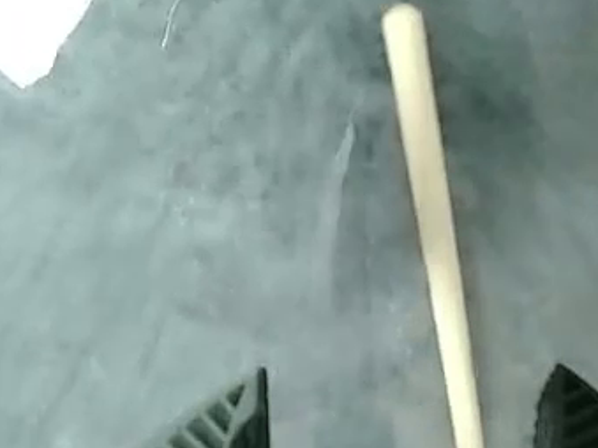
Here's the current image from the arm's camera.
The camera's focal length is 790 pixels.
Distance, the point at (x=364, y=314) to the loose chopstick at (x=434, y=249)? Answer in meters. 0.019
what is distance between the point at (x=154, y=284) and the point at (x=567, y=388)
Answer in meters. 0.074
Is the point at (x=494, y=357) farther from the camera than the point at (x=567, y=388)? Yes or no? Yes.
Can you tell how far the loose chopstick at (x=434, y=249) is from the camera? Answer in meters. 0.137
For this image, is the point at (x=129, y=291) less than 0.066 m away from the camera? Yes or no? No.
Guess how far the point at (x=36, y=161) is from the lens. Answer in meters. 0.134
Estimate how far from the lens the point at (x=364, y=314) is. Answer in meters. 0.146
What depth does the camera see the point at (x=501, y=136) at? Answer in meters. 0.125
